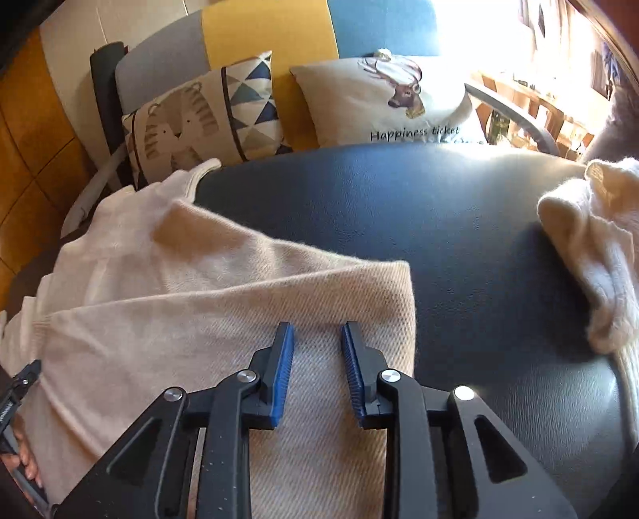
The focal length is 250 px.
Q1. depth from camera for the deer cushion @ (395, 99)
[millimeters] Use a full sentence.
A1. Seen from the camera, the deer cushion @ (395, 99) lies at a depth of 479 mm.

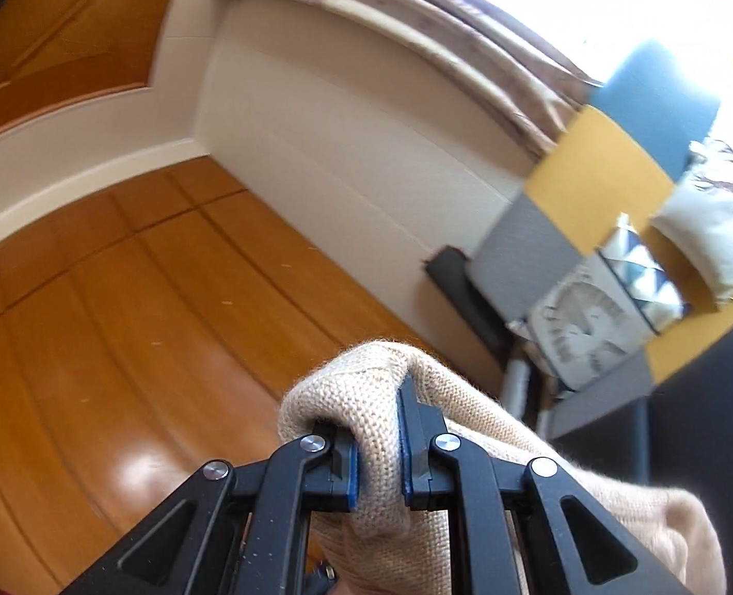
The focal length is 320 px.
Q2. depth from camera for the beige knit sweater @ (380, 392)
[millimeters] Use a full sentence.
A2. Seen from the camera, the beige knit sweater @ (380, 392) lies at a depth of 90 mm.

